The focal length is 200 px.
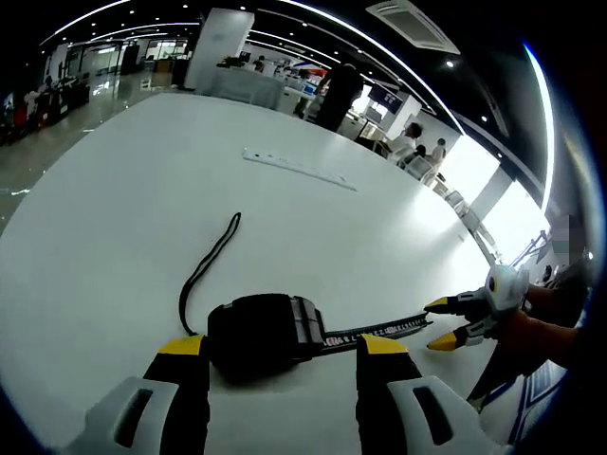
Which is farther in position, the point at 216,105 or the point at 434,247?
the point at 216,105

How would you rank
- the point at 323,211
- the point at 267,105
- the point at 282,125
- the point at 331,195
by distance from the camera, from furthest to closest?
the point at 267,105 → the point at 282,125 → the point at 331,195 → the point at 323,211

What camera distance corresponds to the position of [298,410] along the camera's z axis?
0.446ft

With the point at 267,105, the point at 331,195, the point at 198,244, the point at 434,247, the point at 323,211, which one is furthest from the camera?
the point at 267,105

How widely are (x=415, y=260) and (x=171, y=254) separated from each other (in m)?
0.436

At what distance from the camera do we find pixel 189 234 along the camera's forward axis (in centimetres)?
21.7

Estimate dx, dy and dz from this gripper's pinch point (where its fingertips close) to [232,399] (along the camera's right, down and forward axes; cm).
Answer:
(-5.4, 7.8, 1.1)

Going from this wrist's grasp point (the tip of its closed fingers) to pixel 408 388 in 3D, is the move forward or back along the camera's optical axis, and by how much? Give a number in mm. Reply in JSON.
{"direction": "back", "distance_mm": 67}

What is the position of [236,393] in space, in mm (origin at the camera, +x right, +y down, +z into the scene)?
(-48, 133, 131)

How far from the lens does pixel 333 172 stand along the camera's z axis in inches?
18.58

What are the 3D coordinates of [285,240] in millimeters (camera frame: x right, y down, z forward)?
(-8, 0, 268)

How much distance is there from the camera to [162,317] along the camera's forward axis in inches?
5.86

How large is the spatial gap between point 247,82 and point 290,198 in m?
0.826

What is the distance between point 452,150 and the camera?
3.369 metres

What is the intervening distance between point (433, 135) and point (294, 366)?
19.136ft

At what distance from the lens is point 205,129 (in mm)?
408

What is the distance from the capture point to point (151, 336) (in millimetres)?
133

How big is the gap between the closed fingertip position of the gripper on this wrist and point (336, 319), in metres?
0.117

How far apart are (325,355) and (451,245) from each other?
64.0cm

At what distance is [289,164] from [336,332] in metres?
0.345

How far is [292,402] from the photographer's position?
0.141 m

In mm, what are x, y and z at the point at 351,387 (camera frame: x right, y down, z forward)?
(64, 158, 166)

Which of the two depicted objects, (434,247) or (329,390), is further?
(434,247)

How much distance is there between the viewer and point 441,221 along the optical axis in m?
0.648

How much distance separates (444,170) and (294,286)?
5.308 metres

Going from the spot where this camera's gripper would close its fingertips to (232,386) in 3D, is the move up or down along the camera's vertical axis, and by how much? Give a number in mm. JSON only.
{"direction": "down", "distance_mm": 68}
